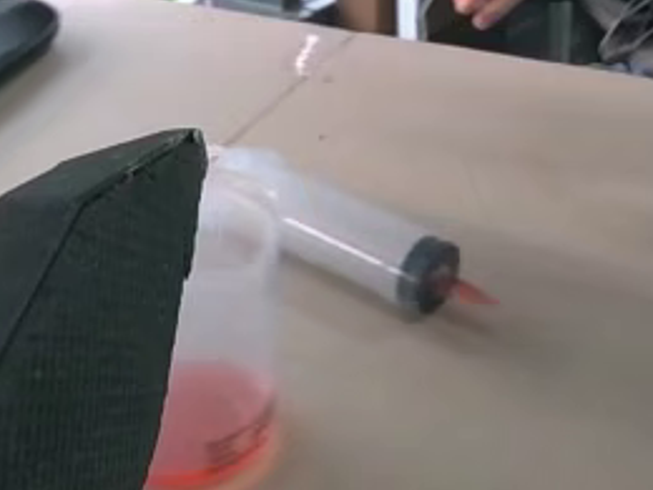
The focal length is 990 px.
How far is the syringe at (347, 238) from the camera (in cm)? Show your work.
True span ≈ 3.7 cm
Endpoints: (331, 272), (366, 203)
Span in the image = √((366 − 331)² + (272 − 203)²) = 77 px
Depth = focal length × true span / span in the image = 990 × 3.7 / 77 = 47.6 cm
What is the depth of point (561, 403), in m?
0.383
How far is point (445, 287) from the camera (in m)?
0.433
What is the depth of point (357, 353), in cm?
40.5
